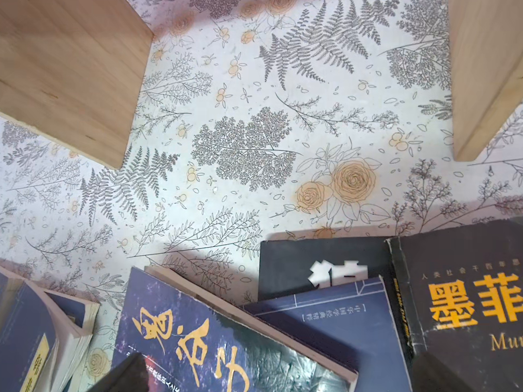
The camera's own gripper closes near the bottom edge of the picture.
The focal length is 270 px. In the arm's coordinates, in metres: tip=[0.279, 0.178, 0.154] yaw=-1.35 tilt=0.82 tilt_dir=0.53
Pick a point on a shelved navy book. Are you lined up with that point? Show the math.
Shelved navy book: pixel (338, 319)
Going straight down, the gripper lands at: (330, 338)
Offset right in the picture ≈ 0.008 m
Offset up in the picture ≈ 0.013 m
Picture right, in the arm's axes = (cos(yaw), sin(yaw)) = (cos(-1.35), sin(-1.35)) = (0.219, -0.976)
Picture up, in the arm's axes = (-sin(yaw), cos(yaw)) = (0.976, 0.219)
Move = offset right × picture right + offset up × picture up = 0.008 × (0.219, -0.976) + 0.013 × (0.976, 0.219) = (0.014, -0.005) m
Target = tip + move = (0.279, 0.178) + (0.014, -0.005) = (0.293, 0.173) m
Length of the move = √(0.014² + (-0.005)²) = 0.015 m
Lined up (within 0.02 m)? 0.015 < 0.02, so yes
